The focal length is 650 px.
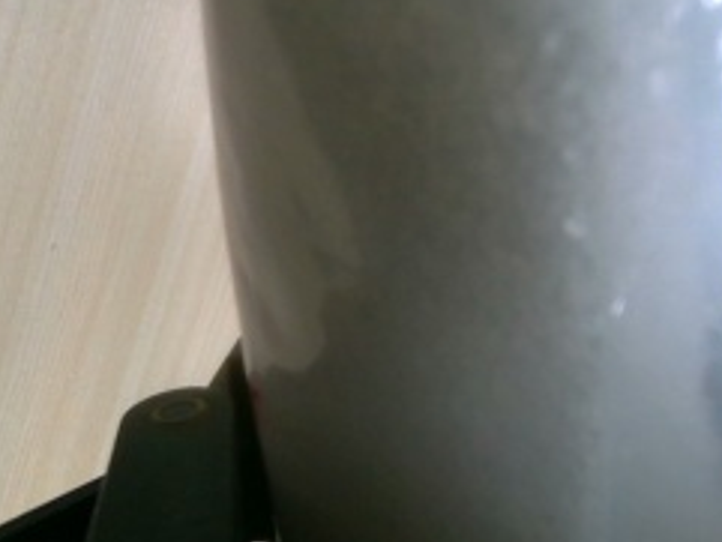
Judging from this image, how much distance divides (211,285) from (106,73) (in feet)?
0.361

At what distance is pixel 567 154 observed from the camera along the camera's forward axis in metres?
0.052

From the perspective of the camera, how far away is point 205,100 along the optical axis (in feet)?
0.810

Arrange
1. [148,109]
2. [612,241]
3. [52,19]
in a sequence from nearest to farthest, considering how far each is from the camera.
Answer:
1. [612,241]
2. [52,19]
3. [148,109]

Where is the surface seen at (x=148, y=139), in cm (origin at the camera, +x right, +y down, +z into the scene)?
(-7.2, -4.5, 23.2)

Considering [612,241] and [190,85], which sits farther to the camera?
[190,85]

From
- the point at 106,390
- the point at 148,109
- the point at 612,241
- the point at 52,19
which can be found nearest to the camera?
the point at 612,241

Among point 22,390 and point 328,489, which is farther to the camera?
point 22,390

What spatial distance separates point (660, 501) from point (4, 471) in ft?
0.763

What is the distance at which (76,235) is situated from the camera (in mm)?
222

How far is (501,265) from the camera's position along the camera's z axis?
0.055 metres

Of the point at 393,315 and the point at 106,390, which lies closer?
the point at 393,315

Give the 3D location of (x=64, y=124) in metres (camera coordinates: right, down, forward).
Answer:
(-0.087, -0.044, 0.202)

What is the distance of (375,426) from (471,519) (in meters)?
0.013

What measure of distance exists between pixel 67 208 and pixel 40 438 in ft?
0.279

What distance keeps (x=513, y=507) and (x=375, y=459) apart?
14 mm

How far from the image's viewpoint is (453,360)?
0.191 feet

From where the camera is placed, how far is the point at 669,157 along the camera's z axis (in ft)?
0.172

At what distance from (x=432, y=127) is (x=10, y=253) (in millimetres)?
185

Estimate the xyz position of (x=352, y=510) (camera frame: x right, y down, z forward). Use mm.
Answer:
(-1, 24, 67)

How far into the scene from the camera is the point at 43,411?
239 millimetres

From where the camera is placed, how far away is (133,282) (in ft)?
0.825

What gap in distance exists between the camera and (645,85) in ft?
0.165
